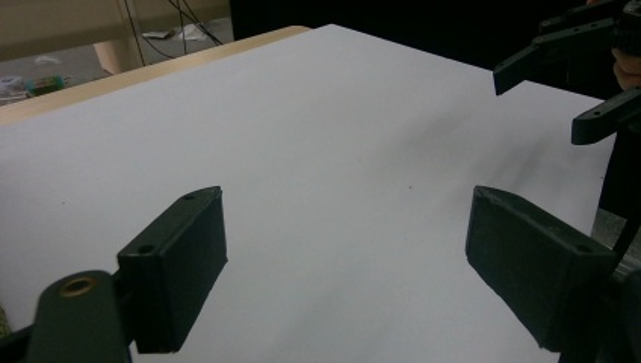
What's the depth to point (236, 130)? 35.6 centimeters
What is the direct line distance between point (236, 130) and point (218, 336)? 22.3 centimeters
Estimate depth: point (218, 336). 19.0 centimeters
How distant is point (40, 77) from point (593, 105)? 233.5 centimeters
